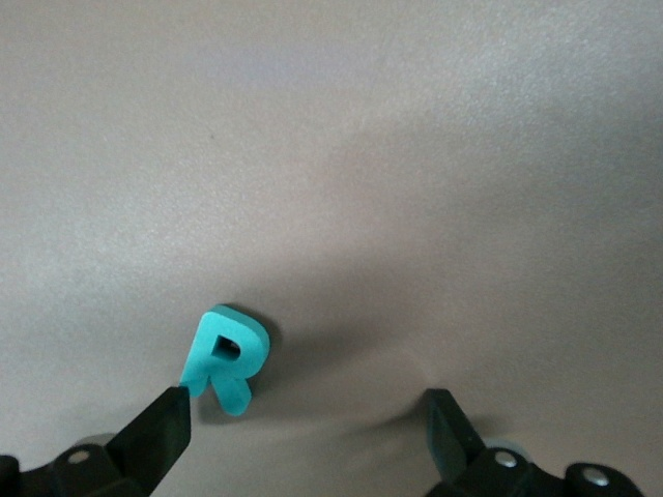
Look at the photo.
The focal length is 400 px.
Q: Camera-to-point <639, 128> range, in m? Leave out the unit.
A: 0.119
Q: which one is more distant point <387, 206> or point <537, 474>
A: point <387, 206>
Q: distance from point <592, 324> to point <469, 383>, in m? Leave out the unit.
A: 0.044
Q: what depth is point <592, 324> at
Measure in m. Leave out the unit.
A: 0.130
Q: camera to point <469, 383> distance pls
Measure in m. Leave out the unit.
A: 0.137
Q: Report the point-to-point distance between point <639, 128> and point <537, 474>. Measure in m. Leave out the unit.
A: 0.104
